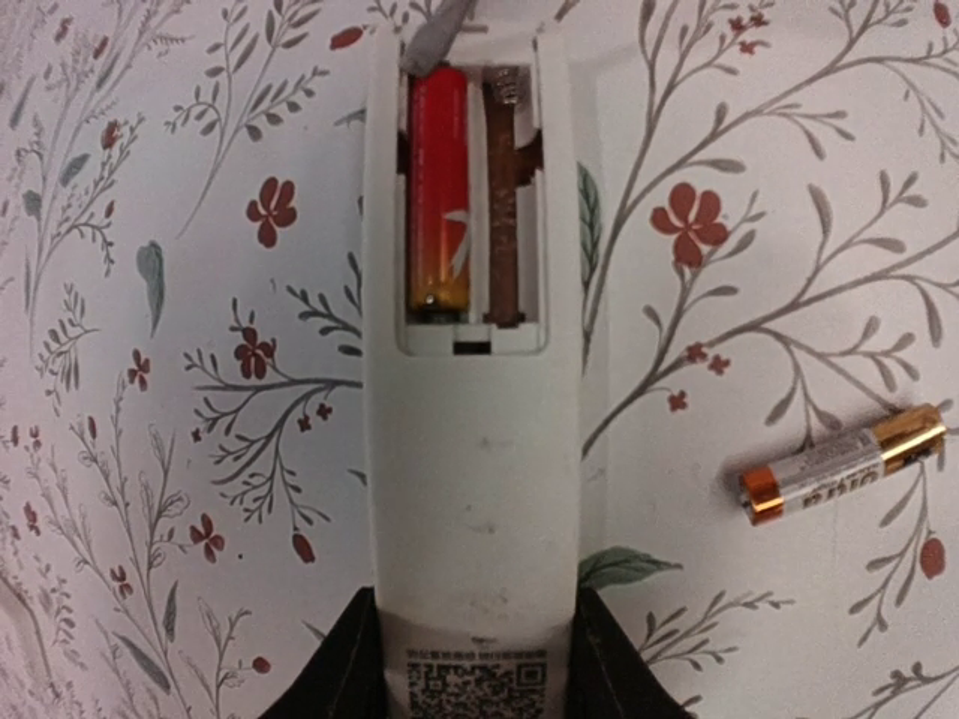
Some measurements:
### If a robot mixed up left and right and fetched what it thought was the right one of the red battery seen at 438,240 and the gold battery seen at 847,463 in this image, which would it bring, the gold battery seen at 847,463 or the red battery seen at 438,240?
the red battery

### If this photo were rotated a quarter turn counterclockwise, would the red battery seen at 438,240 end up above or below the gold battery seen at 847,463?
below

